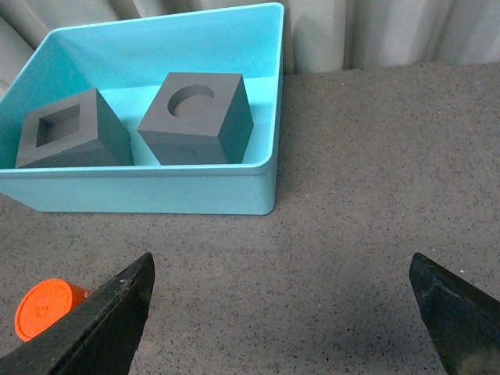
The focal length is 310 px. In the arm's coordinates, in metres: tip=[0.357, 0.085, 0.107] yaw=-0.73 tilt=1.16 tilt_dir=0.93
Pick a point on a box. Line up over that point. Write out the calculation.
Box: at (123, 58)
Going straight down, the gripper lands at: (306, 355)
Gap right in the image ≈ -0.217 m
Gap up in the image ≈ 0.370 m
Image right, in the arm's axes = (cos(yaw), sin(yaw)) = (cos(-0.73), sin(-0.73)) = (0.745, -0.667)
Image up, in the arm's axes = (-sin(yaw), cos(yaw)) = (0.667, 0.745)
Move = gap right × image right + gap up × image up = -0.217 × (0.745, -0.667) + 0.370 × (0.667, 0.745) = (0.085, 0.420) m
New position = tip + move = (0.357, 0.085) + (0.085, 0.420) = (0.442, 0.505) m
Length of the move = √(0.085² + 0.420²) = 0.429 m
Lined up before the move (within 0.02 m)? 0.429 ≥ 0.02, so no
